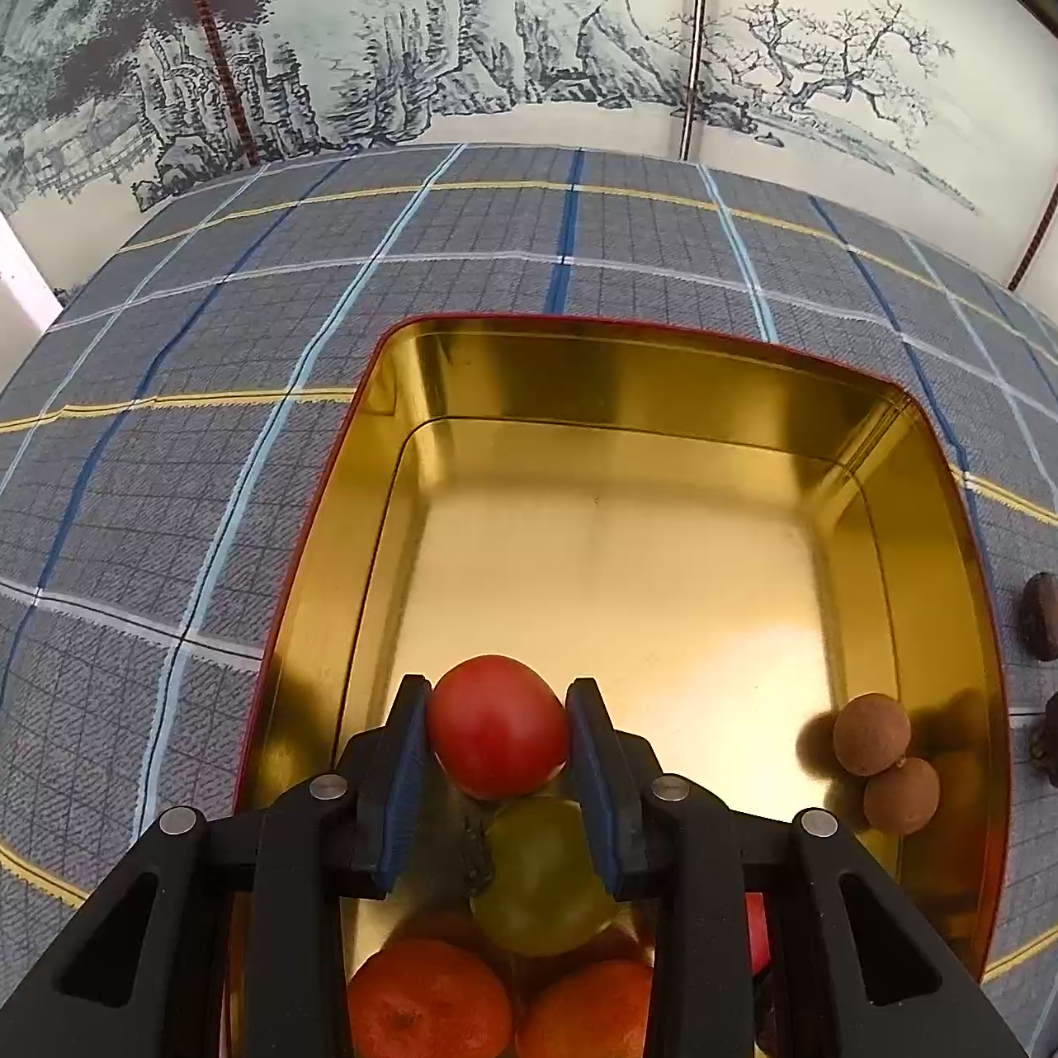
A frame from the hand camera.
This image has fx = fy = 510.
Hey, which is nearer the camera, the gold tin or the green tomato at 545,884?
The green tomato
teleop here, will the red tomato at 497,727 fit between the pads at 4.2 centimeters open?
Yes
